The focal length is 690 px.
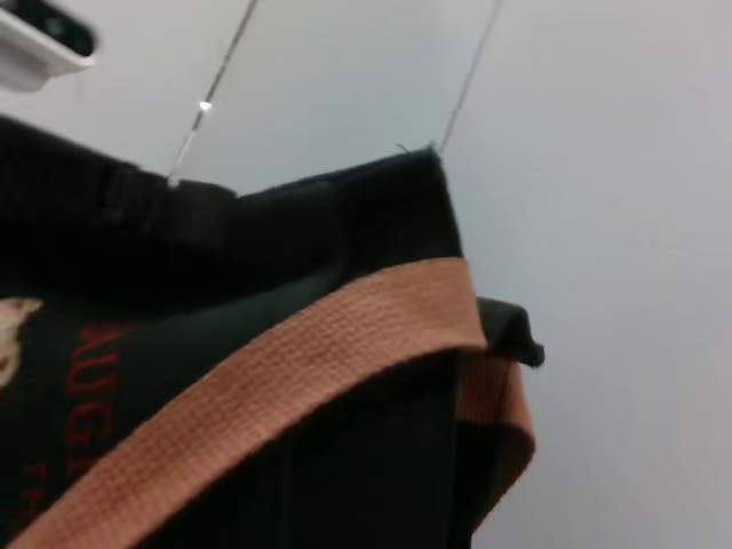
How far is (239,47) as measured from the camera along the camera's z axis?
0.97 meters

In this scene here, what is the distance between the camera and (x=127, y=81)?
2.931 ft

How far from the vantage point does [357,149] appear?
31.03 inches

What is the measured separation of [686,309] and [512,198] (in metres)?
0.19

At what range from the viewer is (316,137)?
0.83 metres

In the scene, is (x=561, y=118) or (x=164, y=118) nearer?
(x=561, y=118)

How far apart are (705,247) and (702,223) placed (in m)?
0.02

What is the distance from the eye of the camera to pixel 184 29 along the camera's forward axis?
94.1 cm

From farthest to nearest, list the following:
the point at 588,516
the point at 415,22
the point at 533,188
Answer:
1. the point at 415,22
2. the point at 533,188
3. the point at 588,516

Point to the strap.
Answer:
(321, 356)

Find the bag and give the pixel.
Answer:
[287, 229]

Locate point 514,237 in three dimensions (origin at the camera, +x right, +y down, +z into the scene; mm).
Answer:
(131, -36, 648)

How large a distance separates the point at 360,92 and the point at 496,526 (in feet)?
1.65

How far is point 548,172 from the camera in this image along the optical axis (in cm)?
65.4

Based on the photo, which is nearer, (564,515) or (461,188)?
(564,515)

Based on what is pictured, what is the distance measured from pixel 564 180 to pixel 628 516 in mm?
295

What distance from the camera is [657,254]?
22.59 inches

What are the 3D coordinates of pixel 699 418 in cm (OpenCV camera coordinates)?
(23.9, 10.4, 51.4)

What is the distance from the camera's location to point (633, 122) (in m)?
0.63
